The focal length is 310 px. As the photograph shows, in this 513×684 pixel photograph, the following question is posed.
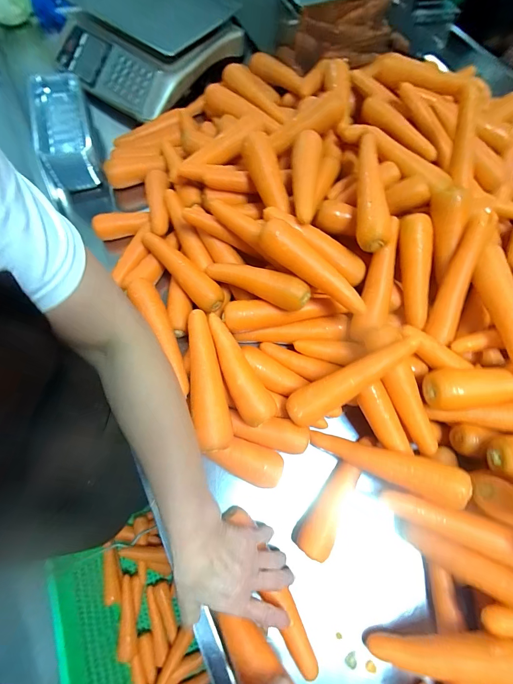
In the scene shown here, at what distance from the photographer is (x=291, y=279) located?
439 mm

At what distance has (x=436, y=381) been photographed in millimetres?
399

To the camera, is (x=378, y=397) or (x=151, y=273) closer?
(x=378, y=397)

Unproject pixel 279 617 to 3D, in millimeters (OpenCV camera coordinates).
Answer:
(25, 300, 342)

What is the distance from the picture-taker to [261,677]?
32.0cm

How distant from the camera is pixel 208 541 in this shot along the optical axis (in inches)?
12.30

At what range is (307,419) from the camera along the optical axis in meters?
0.423

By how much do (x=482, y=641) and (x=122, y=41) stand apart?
43.77 inches

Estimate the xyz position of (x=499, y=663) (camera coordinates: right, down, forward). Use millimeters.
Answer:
(246, 326, 322)

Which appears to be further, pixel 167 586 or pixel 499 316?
pixel 167 586

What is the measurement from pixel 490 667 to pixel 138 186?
854mm

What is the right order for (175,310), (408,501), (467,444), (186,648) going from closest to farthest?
1. (408,501)
2. (467,444)
3. (175,310)
4. (186,648)

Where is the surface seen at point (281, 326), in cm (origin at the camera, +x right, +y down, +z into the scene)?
(3.9, -2.4, 49.8)

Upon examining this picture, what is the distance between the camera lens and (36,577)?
2.776ft

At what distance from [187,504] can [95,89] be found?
0.863 meters

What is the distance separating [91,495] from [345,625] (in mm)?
558

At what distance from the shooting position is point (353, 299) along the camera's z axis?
1.415 ft

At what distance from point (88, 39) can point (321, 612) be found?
1.127 m

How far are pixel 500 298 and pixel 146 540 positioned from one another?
45.55 inches

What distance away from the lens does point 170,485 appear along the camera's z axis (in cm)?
31.4

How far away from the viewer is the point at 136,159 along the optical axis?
621 millimetres

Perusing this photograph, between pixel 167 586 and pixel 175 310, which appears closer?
pixel 175 310

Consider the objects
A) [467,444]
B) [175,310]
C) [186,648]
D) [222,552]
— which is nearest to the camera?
[222,552]
